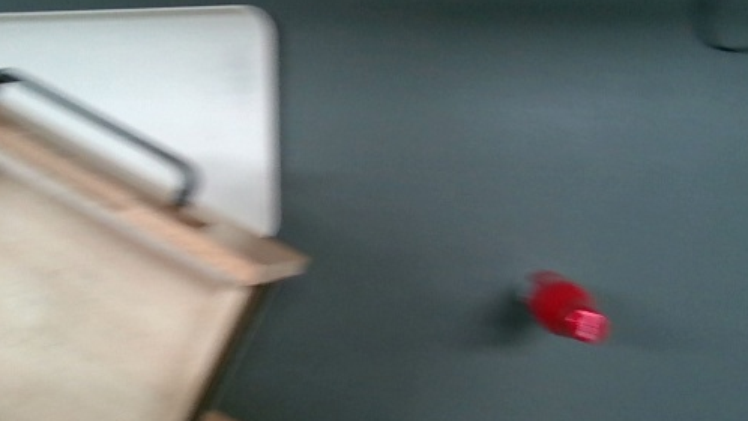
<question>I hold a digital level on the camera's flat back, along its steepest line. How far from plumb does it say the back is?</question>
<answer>~86 degrees</answer>
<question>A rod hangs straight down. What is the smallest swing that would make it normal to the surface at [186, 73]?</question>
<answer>~0 degrees</answer>
